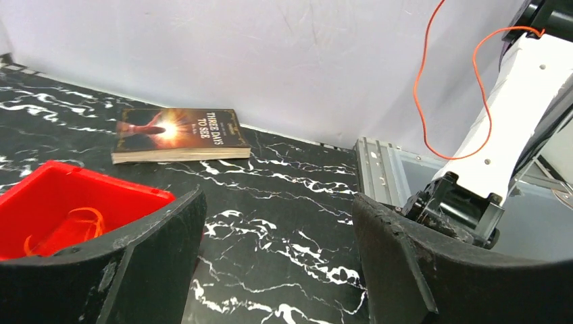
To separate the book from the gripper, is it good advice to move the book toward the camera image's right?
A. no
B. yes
A
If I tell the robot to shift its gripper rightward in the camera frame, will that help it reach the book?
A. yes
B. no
B
